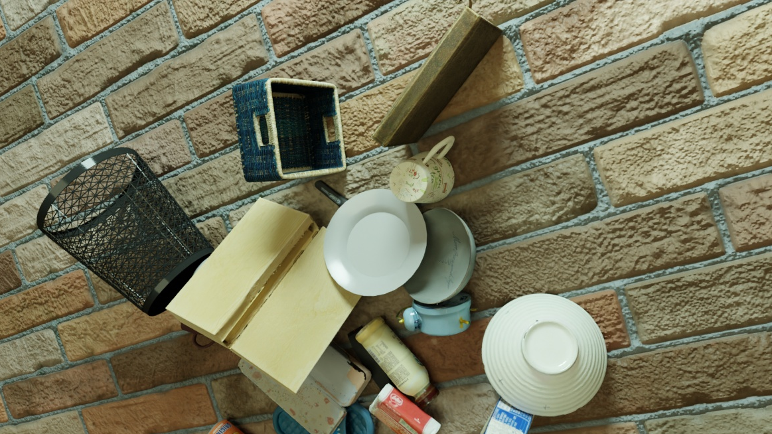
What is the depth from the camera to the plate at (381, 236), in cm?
96.0
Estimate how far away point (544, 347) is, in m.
0.817
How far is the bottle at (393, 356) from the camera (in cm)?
100.6
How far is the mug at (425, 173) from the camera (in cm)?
90.6
